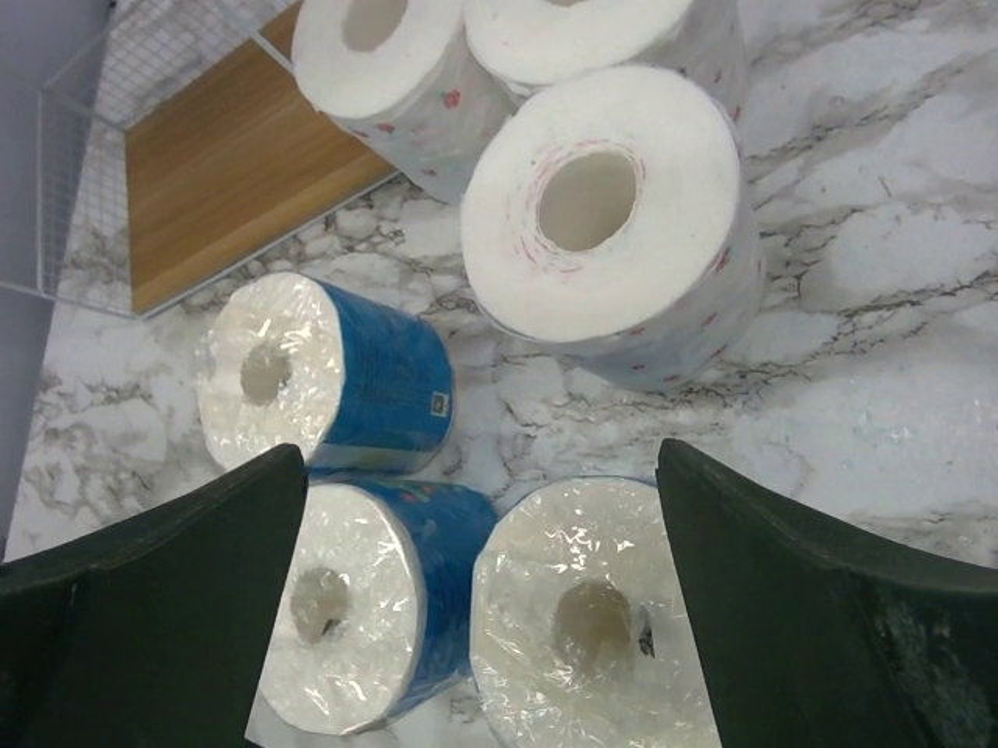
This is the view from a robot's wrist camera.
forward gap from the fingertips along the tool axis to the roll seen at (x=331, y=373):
4.3 inches.
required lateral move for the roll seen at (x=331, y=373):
Left.
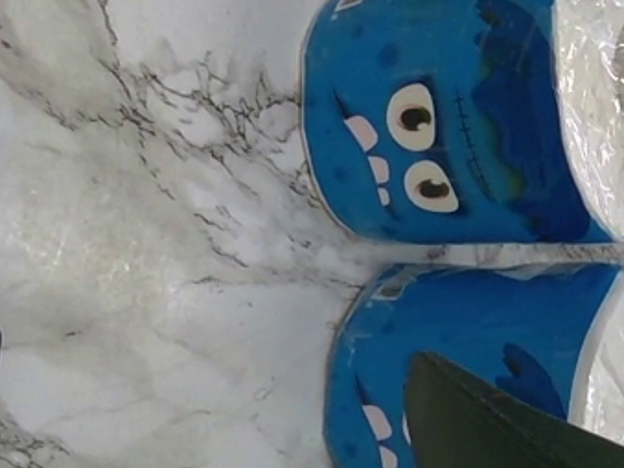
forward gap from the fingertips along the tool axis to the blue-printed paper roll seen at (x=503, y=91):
3.7 inches.
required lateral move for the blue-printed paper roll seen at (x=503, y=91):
Right.
